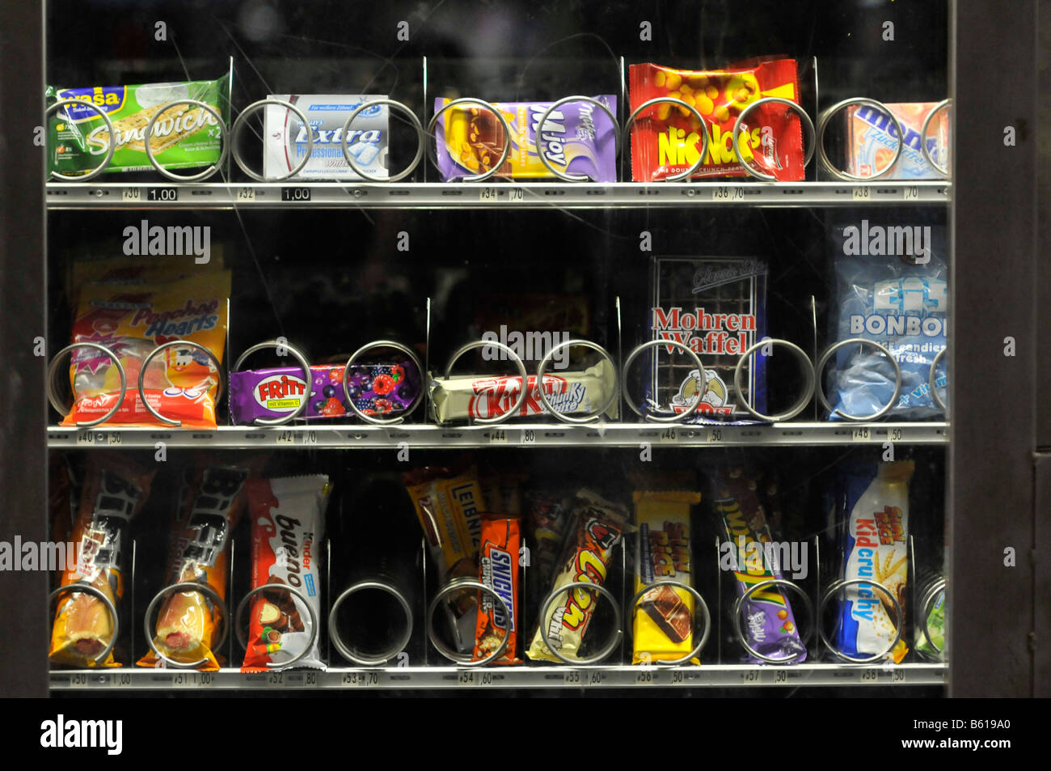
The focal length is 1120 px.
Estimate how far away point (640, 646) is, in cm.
82.6
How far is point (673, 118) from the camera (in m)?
0.828
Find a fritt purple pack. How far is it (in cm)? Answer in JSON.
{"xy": [322, 391], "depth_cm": 82.1}
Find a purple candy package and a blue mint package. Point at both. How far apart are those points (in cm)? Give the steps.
Purple candy package: pixel (755, 569), depth ≈ 84.7 cm
Blue mint package: pixel (888, 316), depth ≈ 83.2 cm
Gap in the image plane ≈ 21.2 cm
Depth gap = 84.7 − 83.2 = 1.5 cm
Straight-line distance = √(gap in the image plane² + depth gap²) = √(21.2² + 1.5²) = 21.3 cm
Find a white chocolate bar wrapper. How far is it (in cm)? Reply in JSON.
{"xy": [508, 391], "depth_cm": 81.2}
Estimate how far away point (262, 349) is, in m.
0.857
